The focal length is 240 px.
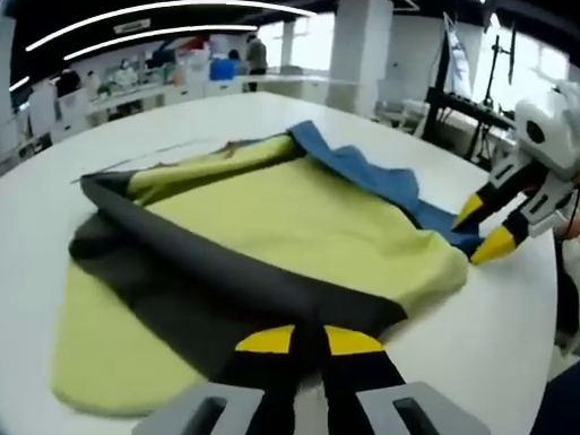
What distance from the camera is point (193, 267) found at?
0.14 metres

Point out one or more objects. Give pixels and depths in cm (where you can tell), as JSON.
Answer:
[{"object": "white round table", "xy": [6, 254]}, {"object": "tripod", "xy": [491, 84]}, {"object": "garment", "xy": [276, 220], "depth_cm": 21.5}]

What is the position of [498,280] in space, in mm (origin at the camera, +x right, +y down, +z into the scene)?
(192, 57, 155)

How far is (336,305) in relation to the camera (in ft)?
0.42

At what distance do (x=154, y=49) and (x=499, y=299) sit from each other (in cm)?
649.4

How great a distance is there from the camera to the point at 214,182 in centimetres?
27.2

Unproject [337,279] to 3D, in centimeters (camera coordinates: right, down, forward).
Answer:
(3.3, 4.3, 16.1)

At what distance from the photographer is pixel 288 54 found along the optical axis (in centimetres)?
475.8

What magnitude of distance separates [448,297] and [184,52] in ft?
20.94

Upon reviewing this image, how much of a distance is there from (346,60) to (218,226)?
4345mm

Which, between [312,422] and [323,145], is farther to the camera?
[323,145]

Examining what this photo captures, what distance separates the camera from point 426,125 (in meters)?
0.69

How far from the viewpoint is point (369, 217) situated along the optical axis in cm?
22.3

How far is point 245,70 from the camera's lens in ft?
12.22

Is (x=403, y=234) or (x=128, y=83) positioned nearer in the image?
(x=403, y=234)

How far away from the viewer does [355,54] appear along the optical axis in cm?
324.7

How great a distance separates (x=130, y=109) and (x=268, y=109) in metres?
4.50

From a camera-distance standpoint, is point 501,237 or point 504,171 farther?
point 504,171
